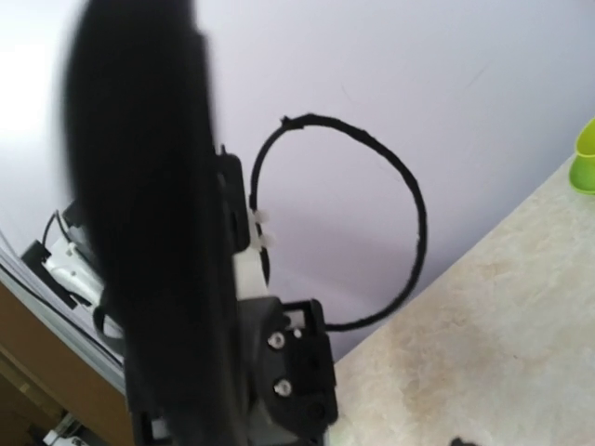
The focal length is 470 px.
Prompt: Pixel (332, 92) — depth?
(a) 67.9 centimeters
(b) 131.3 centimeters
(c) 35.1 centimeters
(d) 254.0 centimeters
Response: (a) 67.9 centimeters

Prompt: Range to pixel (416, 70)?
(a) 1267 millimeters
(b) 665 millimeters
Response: (b) 665 millimeters

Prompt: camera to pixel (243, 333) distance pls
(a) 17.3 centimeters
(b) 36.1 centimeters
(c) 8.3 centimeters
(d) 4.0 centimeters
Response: (a) 17.3 centimeters

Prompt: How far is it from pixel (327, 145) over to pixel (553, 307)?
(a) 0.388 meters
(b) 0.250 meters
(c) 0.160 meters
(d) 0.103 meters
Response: (a) 0.388 meters

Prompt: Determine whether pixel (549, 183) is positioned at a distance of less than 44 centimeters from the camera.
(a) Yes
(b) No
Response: (b) No

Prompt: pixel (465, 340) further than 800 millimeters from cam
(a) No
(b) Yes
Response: (a) No

